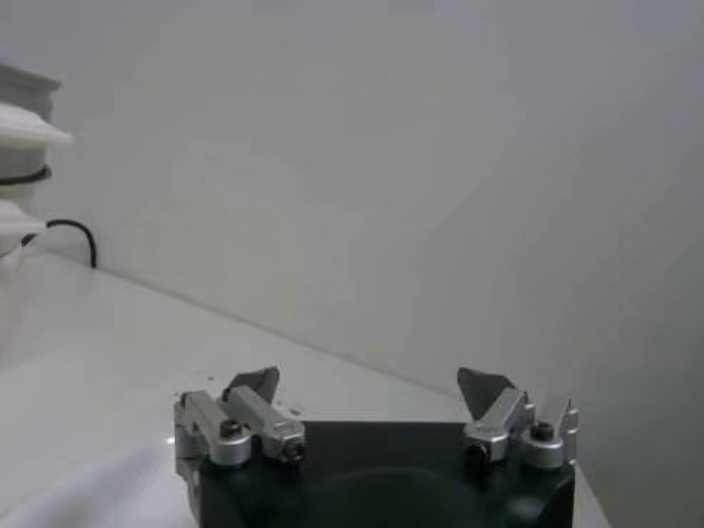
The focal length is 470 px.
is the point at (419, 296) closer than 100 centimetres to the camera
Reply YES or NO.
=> YES.
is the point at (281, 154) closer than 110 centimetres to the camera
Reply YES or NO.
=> YES.
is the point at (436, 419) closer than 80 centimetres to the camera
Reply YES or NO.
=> YES.
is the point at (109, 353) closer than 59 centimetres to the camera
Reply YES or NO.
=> YES.
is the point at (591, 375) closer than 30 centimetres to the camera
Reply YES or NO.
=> NO.
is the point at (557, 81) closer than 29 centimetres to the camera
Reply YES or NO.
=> NO.
